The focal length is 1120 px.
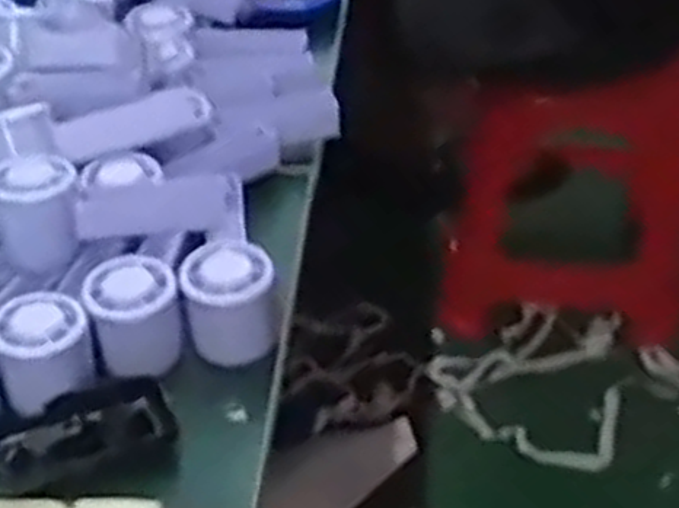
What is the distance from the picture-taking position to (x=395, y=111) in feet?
5.698

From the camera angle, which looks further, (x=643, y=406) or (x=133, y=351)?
(x=643, y=406)

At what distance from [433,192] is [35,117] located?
108.3 cm

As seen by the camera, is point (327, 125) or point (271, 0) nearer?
point (327, 125)

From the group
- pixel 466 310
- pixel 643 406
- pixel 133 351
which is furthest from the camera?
pixel 466 310

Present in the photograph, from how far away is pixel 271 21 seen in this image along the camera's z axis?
39.45 inches

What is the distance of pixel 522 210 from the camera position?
1.814 meters

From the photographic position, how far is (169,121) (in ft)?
2.696

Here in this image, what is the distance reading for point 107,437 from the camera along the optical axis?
24.63 inches

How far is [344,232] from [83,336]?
1164 mm

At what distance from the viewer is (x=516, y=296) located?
5.980ft

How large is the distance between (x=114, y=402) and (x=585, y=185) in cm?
128.5

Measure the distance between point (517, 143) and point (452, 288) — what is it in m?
0.255

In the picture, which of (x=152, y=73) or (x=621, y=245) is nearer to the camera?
(x=152, y=73)

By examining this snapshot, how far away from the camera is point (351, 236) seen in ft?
5.892

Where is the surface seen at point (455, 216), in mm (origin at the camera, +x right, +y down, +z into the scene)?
(182, -59, 1809)

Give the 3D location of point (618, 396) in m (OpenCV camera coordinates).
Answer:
(0.399, 0.206, 1.653)

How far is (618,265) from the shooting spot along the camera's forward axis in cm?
185.4

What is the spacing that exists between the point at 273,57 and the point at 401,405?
884 millimetres

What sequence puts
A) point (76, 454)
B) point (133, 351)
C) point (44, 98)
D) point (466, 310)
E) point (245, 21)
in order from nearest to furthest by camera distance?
1. point (76, 454)
2. point (133, 351)
3. point (44, 98)
4. point (245, 21)
5. point (466, 310)

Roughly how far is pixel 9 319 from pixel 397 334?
4.086 feet

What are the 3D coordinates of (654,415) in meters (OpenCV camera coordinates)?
(0.447, 0.232, 1.643)

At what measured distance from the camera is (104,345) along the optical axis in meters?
0.678
